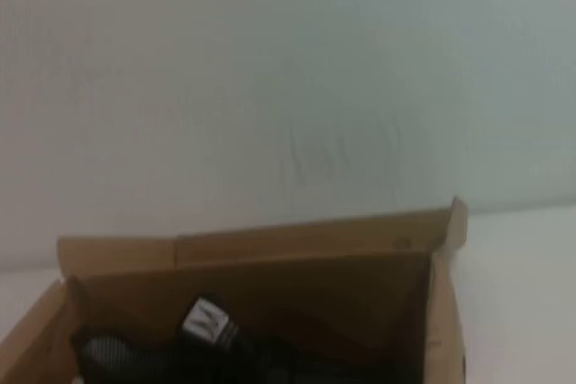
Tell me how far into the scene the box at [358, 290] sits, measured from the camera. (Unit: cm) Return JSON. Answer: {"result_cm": 59.6}
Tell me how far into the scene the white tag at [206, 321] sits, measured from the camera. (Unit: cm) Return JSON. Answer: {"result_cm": 54.3}
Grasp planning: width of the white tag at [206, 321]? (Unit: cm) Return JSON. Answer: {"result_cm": 2.7}
